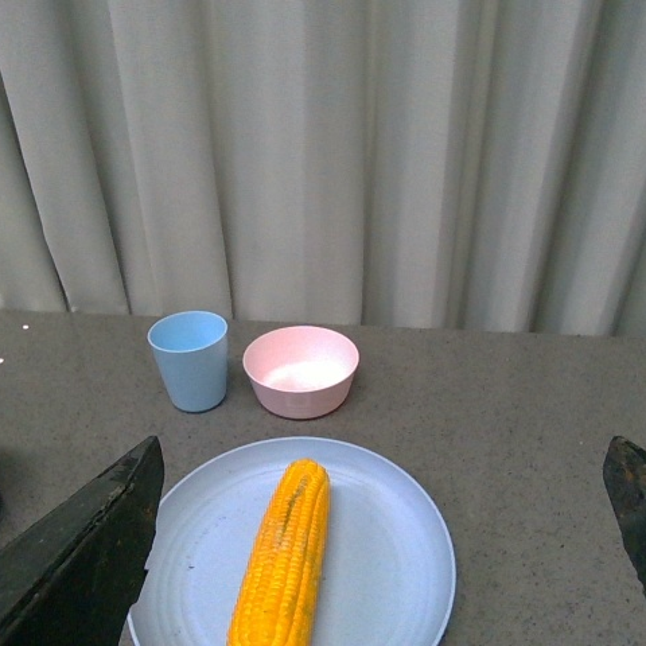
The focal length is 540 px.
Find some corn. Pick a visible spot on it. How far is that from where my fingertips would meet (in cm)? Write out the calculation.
Where the fingertips would meet: at (371, 449), depth ≈ 10.0 cm
Corn: at (276, 606), depth ≈ 31.4 cm
Forward = object depth - fingertip depth = 31.4 - 10.0 = 21.4 cm
Right of the fingertips ≈ -3.9 cm
Down from the fingertips ≈ 14.1 cm
Straight-line distance = sqrt(forward^2 + right^2 + down^2) = sqrt(21.4^2 + (-3.9)^2 + 14.1^2) = 25.9 cm
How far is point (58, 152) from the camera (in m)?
0.61
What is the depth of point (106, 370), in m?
0.63
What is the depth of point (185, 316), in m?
0.57
